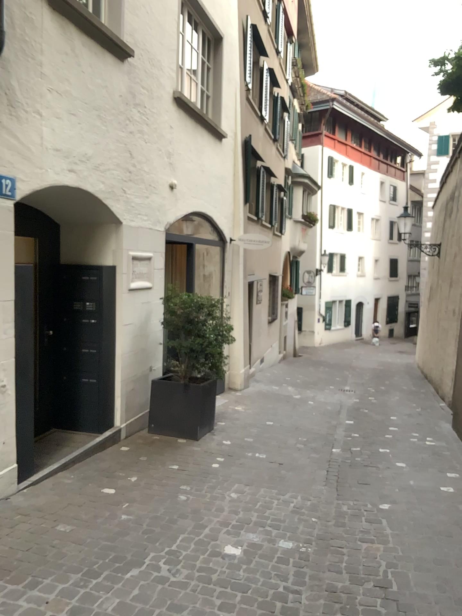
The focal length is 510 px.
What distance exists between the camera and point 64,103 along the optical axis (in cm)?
422

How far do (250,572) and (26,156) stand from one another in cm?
320

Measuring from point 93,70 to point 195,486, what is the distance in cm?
374

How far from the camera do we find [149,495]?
3914mm

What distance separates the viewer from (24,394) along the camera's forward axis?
3938 millimetres

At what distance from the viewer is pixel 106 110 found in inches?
191

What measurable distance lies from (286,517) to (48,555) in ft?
5.38

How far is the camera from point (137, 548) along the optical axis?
121 inches

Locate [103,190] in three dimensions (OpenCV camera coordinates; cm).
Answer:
(-122, -110, 489)

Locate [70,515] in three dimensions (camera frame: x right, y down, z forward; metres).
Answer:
(-1.10, 1.41, 3.47)

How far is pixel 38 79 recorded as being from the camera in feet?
12.7

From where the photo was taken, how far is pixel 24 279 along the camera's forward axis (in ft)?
12.8

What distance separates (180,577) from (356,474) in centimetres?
230

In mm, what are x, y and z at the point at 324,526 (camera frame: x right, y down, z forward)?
(644, 1532, 3570)

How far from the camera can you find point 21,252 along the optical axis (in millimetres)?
3857

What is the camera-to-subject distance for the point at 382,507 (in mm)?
3922
